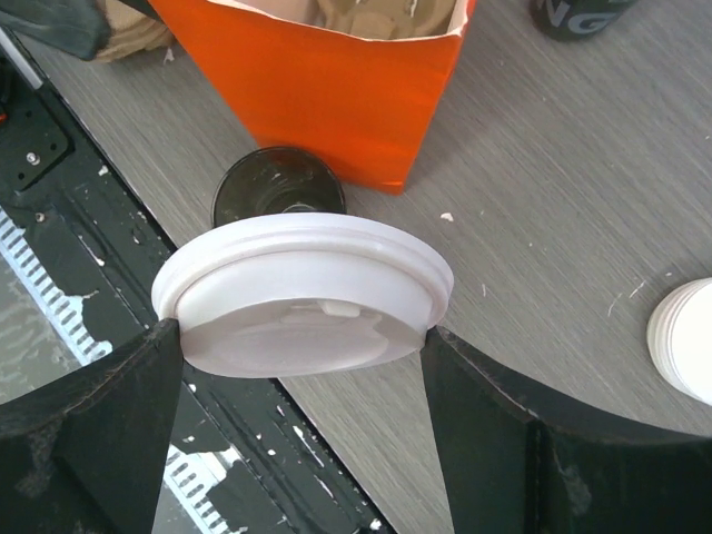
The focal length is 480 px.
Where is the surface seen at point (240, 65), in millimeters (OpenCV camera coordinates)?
(-52, -90, 211)

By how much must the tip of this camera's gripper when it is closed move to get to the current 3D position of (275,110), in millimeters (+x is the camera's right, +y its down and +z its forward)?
(-28, -105, 111)

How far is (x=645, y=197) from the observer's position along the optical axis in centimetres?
39.0

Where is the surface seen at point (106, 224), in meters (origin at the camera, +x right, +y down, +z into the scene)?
(-0.222, -0.038, 0.408)

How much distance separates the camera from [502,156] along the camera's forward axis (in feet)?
1.302

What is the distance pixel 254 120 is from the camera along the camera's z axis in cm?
28.1

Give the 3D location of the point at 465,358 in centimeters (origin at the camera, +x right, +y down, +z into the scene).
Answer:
(2.5, 2.1, 11.3)

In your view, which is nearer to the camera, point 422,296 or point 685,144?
point 422,296

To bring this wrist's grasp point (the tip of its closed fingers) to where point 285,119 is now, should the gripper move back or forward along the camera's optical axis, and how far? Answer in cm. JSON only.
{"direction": "forward", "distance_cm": 12.1}

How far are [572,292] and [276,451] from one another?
270 mm

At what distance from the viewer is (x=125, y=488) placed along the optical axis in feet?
0.309

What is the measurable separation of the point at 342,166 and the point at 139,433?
265 millimetres

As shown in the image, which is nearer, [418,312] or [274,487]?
[418,312]

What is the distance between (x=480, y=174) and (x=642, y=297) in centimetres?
15.5

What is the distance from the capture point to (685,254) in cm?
38.7

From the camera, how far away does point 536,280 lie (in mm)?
391

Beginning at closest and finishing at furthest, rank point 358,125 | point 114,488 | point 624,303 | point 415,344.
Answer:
point 114,488 → point 415,344 → point 358,125 → point 624,303

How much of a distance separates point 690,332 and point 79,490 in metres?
0.384

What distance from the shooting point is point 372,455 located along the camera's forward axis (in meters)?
0.390

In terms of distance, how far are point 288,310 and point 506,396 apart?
0.056 metres

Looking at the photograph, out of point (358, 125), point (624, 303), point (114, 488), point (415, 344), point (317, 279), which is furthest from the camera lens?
point (624, 303)

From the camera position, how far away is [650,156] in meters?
0.392

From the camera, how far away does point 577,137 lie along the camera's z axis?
39.5cm

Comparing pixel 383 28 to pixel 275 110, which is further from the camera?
pixel 383 28

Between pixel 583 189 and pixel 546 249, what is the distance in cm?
5.5

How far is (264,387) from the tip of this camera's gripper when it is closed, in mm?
268

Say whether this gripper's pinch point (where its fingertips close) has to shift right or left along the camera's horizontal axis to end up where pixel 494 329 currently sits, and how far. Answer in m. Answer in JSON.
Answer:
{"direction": "right", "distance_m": 0.125}
